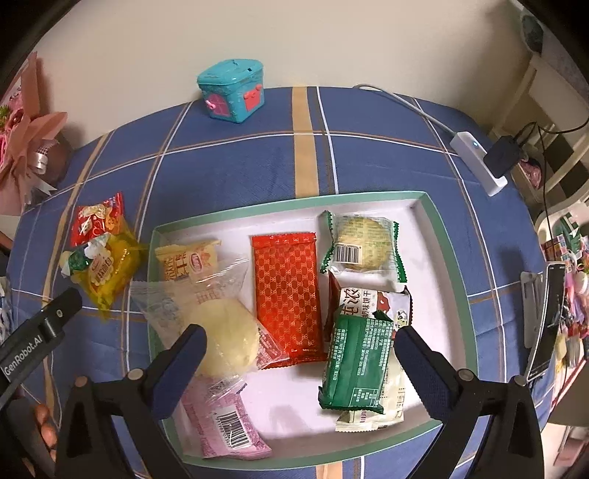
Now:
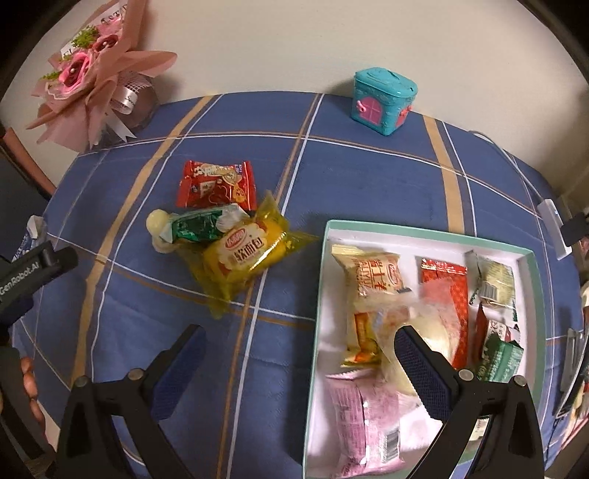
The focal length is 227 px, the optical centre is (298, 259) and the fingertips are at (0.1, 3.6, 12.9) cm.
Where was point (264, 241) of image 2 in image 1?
[111, 259]
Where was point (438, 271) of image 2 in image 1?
[272, 245]
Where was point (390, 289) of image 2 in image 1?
[192, 277]
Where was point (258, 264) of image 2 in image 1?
[112, 277]
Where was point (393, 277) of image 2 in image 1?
[196, 265]
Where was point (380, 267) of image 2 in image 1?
[183, 259]
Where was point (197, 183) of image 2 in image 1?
[80, 224]
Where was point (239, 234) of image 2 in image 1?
[97, 258]
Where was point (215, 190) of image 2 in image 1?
[94, 225]
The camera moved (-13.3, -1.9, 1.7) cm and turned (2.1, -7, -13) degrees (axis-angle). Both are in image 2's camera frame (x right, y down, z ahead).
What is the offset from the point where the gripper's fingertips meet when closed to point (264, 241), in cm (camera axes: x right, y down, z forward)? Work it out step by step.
Same point in image 1: (111, 259)
Lens distortion: too large to triangulate
Estimated depth ≈ 17.4 cm
Right of the camera = (x - centre x) * depth / focal length = (264 - 298) * 17.4 / 227 = -2.6 cm
Down from the camera = (y - centre y) * depth / focal length = (241 - 259) * 17.4 / 227 = -1.4 cm
From the fingertips = (right, down, depth) - fingertips = (-2.6, -1.4, 17.4) - (0.1, 3.6, 12.9) = (-2.7, -5.0, 4.5) cm
Between the fingers? no
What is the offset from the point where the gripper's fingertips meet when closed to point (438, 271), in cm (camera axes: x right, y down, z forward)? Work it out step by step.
Same point in image 1: (272, 245)
Lens distortion: too large to triangulate
Estimated depth ≈ 19.3 cm
Right of the camera ≈ 13.8 cm
Down from the camera ≈ 1.2 cm
From the fingertips = (right, down, depth) - fingertips = (13.8, 1.2, 19.3) - (0.1, 3.6, 12.9) = (13.7, -2.4, 6.4) cm
Between the fingers? no
